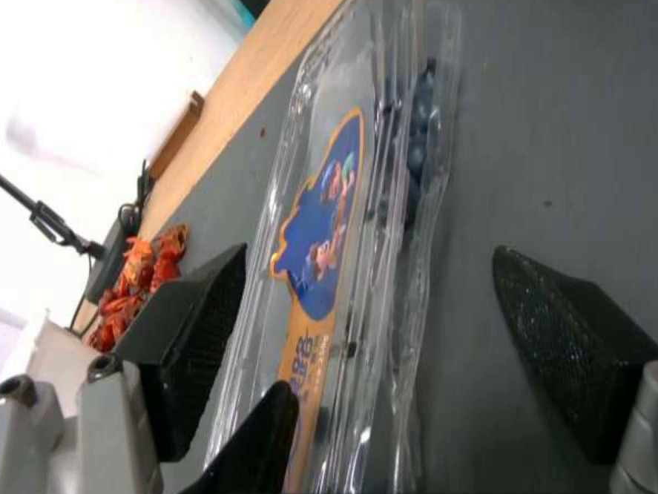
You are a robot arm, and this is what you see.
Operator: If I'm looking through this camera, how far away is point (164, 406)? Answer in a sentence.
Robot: The z-distance from the camera to point (164, 406) is 3.3 inches.
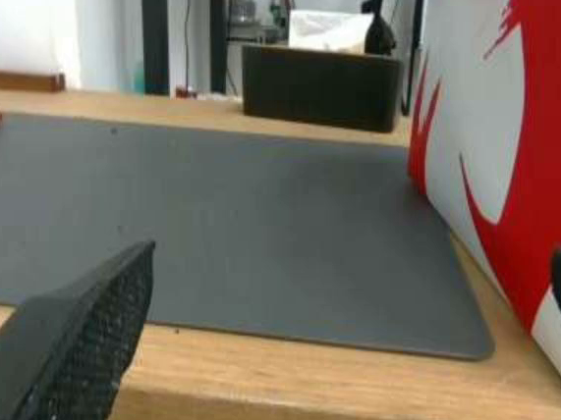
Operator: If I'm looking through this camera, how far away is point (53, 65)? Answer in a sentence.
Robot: The z-distance from the camera to point (53, 65) is 32.2 inches.
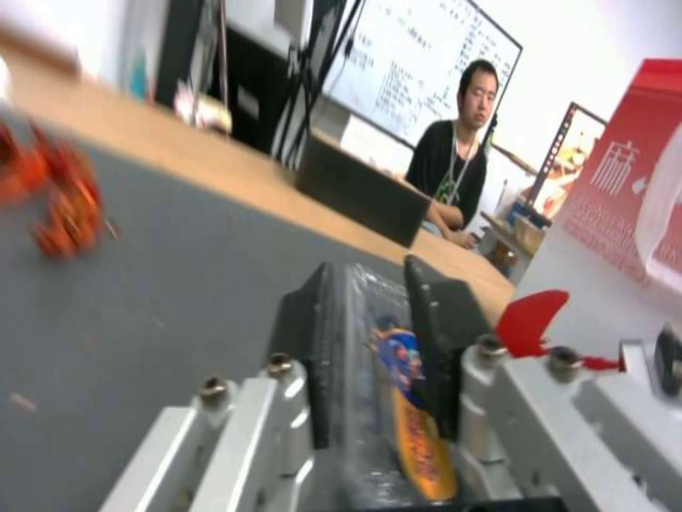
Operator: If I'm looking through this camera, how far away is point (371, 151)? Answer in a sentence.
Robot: The z-distance from the camera to point (371, 151) is 23.6 inches.
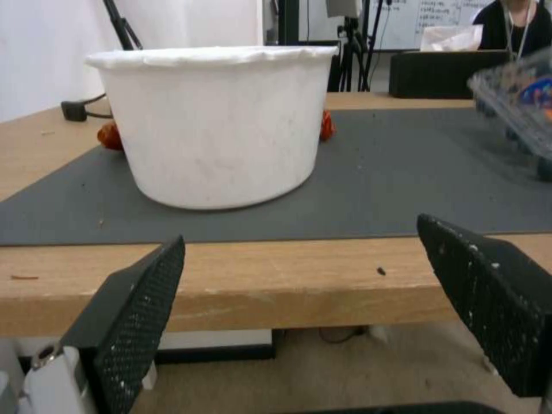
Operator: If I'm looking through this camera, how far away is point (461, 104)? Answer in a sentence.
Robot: The z-distance from the camera to point (461, 104) is 22.8 inches.
